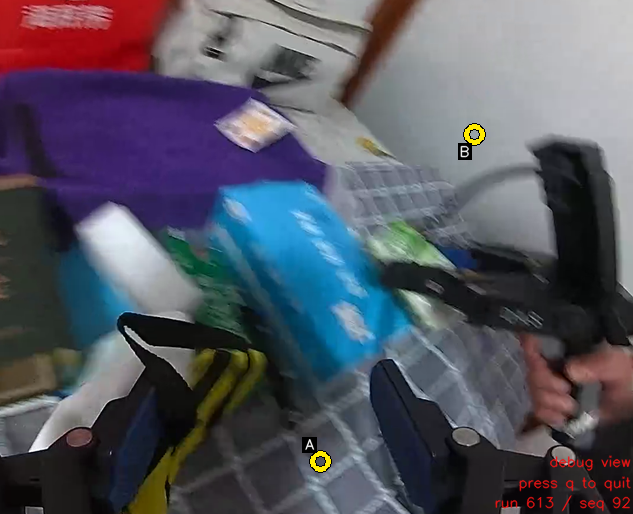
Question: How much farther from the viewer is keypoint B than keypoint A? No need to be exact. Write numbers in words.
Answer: Seventeen inches

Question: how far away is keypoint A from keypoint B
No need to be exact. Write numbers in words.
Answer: Twenty-seven inches

